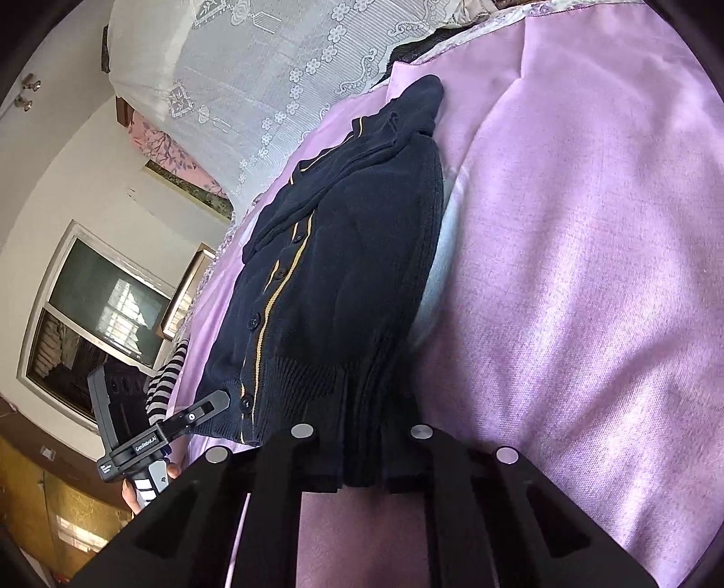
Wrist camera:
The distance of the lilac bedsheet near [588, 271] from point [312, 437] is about 0.103m.
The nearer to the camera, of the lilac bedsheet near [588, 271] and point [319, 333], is the lilac bedsheet near [588, 271].
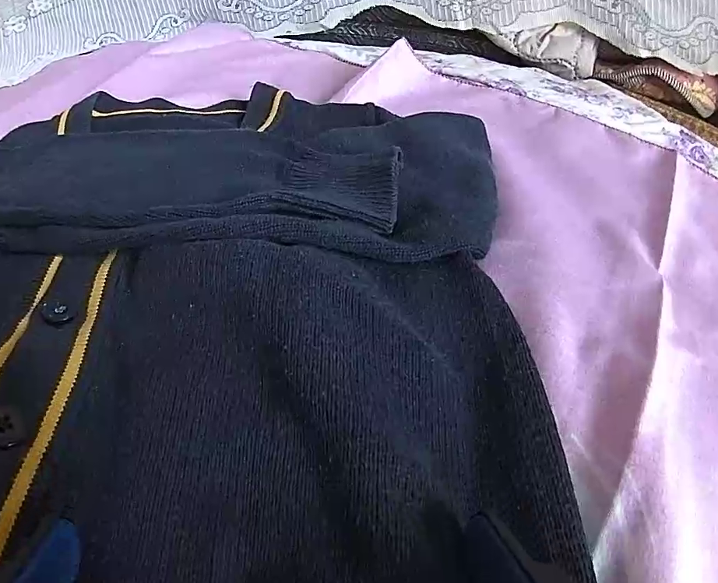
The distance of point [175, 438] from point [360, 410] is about 0.049m.
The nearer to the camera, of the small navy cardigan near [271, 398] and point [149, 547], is point [149, 547].
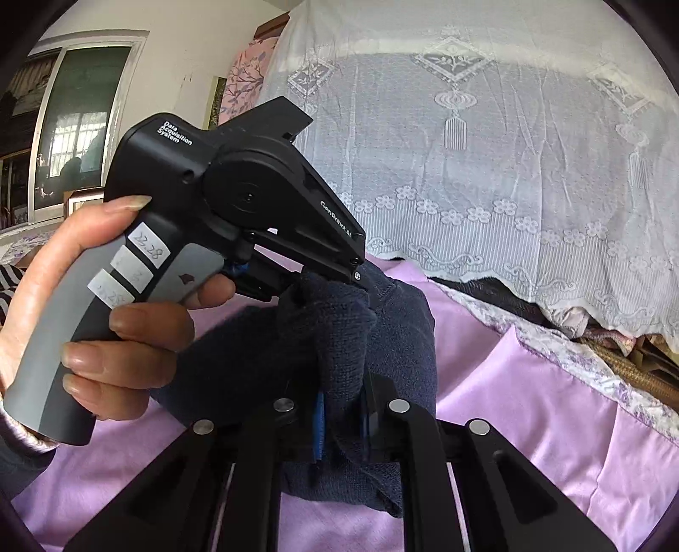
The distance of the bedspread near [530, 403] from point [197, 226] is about 0.366m.
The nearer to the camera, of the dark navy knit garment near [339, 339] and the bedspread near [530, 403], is the dark navy knit garment.
